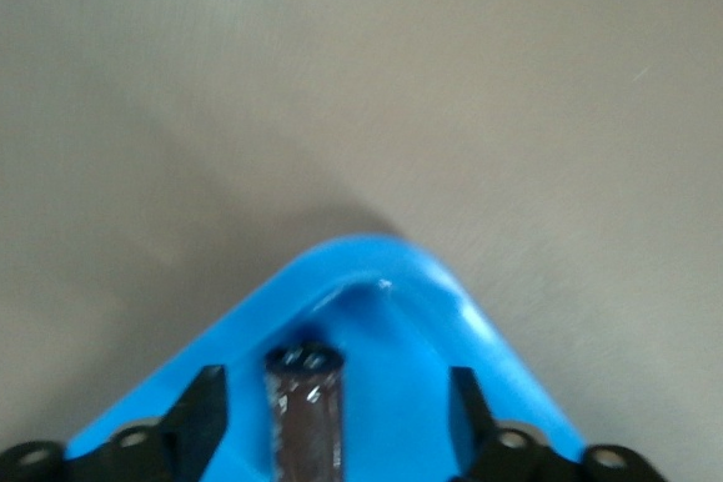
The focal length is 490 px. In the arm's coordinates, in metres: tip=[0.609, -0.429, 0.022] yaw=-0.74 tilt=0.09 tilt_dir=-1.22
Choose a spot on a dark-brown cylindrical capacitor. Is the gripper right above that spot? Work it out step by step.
Dark-brown cylindrical capacitor: at (304, 372)
Going straight down, the gripper lands at: (336, 401)
Offset right in the picture ≈ -0.011 m
Offset up in the picture ≈ 0.012 m
Picture right, in the arm's axes = (cos(yaw), sin(yaw)) = (cos(-0.74), sin(-0.74)) = (0.738, -0.674)
Picture up, in the arm's axes = (-sin(yaw), cos(yaw)) = (0.674, 0.738)
Move = offset right · picture right + offset up · picture up = -0.011 · (0.738, -0.674) + 0.012 · (0.674, 0.738) = (0.000, 0.016) m
Target = tip + move = (0.609, -0.429) + (0.000, 0.016) = (0.609, -0.413) m
Distance to move = √(0.000² + 0.016²) = 0.016 m
Lined up (within 0.02 m)? 0.016 < 0.02, so yes
